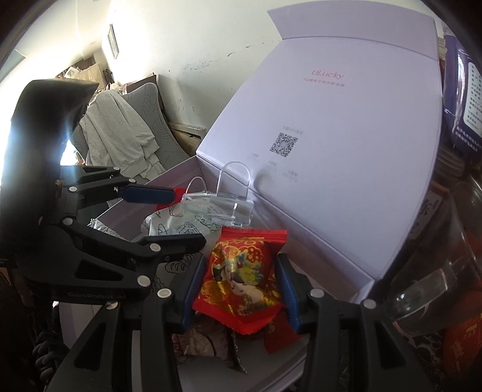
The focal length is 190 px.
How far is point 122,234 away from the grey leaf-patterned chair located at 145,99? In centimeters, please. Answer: 72.4
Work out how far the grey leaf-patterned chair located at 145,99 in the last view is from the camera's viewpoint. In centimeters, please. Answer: 63.6
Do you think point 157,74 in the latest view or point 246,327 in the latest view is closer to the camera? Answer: point 246,327 in the latest view
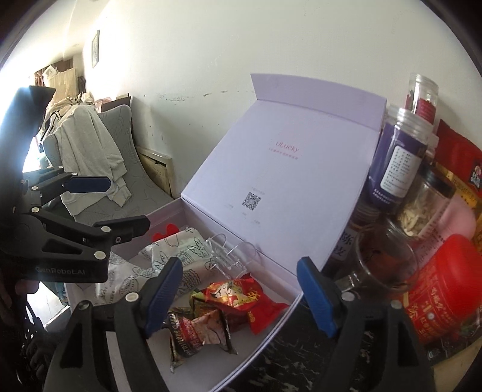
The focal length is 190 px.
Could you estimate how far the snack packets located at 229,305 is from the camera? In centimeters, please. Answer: 15.6
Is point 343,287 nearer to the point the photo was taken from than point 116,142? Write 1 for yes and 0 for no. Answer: 1
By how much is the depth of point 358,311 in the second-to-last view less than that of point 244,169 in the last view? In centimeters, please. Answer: 18.5
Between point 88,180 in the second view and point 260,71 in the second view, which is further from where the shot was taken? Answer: point 260,71 in the second view
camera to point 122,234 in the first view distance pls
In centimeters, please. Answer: 19.8
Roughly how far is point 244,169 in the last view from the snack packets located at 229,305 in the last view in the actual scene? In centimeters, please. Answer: 16.9
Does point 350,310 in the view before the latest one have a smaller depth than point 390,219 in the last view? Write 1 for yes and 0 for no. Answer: 1
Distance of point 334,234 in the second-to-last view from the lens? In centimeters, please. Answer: 10.3
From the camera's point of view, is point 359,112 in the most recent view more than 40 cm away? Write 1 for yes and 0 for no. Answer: 0
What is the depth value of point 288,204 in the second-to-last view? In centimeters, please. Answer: 12.7
